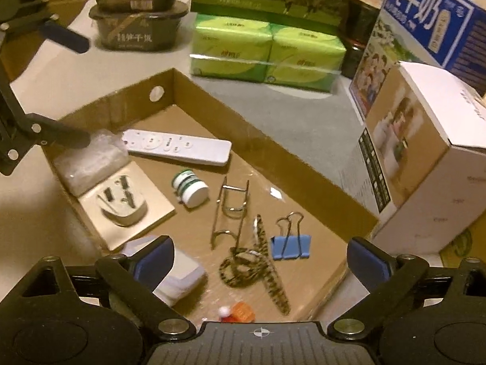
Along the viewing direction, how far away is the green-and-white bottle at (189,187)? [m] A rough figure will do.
0.31 meters
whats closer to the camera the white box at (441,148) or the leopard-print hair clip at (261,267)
the white box
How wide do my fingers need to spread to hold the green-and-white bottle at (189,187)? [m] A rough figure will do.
0.04 meters
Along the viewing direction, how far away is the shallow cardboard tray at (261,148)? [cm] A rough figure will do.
35 centimeters
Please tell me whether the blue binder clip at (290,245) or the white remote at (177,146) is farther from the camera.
the white remote
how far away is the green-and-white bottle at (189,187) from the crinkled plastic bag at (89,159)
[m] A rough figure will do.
0.13 meters
